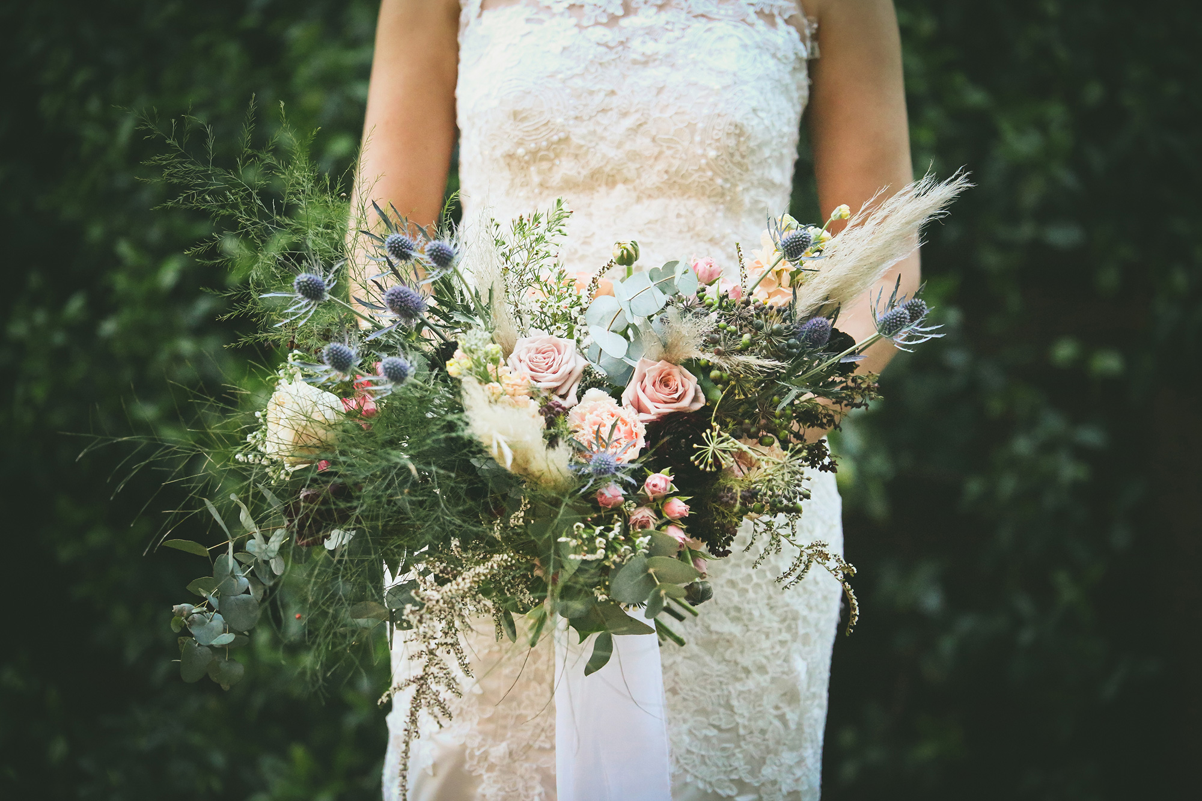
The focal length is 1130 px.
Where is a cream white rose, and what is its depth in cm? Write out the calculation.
Pixel: (299, 422)
Endpoints: (279, 459), (318, 390)
Size in the image = √((318 − 279)² + (459 − 390)²) = 79 px
True size ≈ 6.2 cm
Depth = focal length × true size ÷ size in the image = 1130 × 6.2 ÷ 79 = 88.7 cm
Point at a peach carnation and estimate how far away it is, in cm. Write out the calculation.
Pixel: (602, 421)
Endpoints: (574, 405), (644, 446)
Size in the image = √((644 − 574)² + (446 − 405)²) = 81 px
True size ≈ 6.1 cm
Depth = focal length × true size ÷ size in the image = 1130 × 6.1 ÷ 81 = 85.1 cm
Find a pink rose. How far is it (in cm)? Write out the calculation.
Pixel: (661, 390)
Endpoints: (625, 390), (701, 391)
Size in the image = √((701 − 625)² + (391 − 390)²) = 76 px
True size ≈ 5.8 cm
Depth = focal length × true size ÷ size in the image = 1130 × 5.8 ÷ 76 = 86.2 cm
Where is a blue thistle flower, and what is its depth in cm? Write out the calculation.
Pixel: (306, 292)
Endpoints: (276, 326), (340, 261)
Size in the image = √((340 − 276)² + (326 − 261)²) = 91 px
True size ≈ 6.9 cm
Depth = focal length × true size ÷ size in the image = 1130 × 6.9 ÷ 91 = 85.7 cm
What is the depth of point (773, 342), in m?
0.890
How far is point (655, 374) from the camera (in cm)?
87.3
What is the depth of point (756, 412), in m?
0.889
